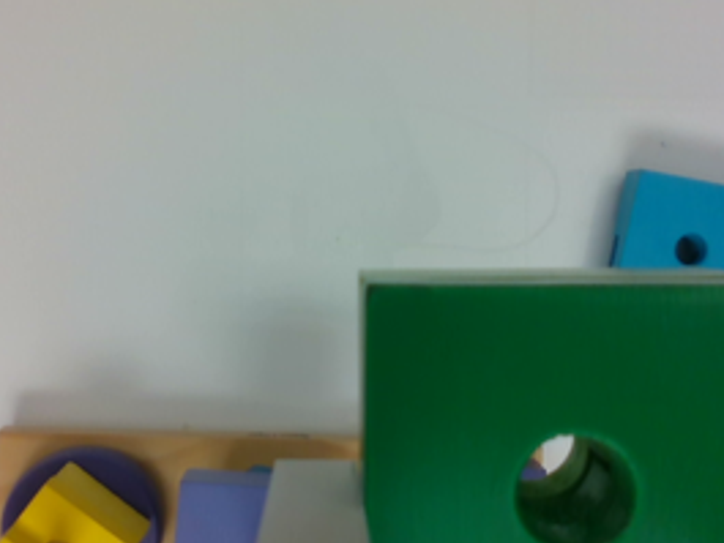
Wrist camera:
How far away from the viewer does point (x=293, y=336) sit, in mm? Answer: 444 mm
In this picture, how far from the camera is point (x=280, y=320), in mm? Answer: 443 mm
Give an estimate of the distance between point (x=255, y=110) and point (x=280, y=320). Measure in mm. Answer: 111 mm
